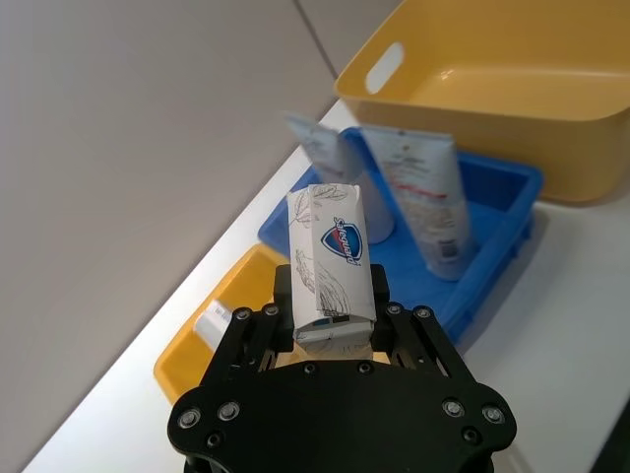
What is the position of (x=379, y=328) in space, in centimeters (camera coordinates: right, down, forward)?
(2.5, 3.5, 14.6)

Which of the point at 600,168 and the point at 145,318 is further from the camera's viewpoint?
the point at 145,318

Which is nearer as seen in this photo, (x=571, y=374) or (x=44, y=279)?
(x=571, y=374)

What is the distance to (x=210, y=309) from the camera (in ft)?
1.344

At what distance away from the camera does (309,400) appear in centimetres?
10.6

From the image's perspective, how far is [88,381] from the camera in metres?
0.518

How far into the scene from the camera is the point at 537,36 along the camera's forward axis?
0.494 metres

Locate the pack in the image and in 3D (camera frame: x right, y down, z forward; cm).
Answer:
[332, 262], at (0.7, 1.0, 14.8)

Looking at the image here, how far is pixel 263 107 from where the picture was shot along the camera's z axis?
0.598 meters

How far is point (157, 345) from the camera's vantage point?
0.511 meters

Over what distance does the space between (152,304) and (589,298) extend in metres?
0.522

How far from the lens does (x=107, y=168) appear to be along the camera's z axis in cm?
45.8

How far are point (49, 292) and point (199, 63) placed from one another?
33.7 centimetres

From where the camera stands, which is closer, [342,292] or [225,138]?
[342,292]

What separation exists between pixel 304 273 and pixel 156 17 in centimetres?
44.3

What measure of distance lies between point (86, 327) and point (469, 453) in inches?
20.75

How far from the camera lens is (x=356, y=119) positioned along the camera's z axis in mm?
507

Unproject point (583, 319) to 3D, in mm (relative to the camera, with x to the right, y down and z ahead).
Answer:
(231, 71, 329)
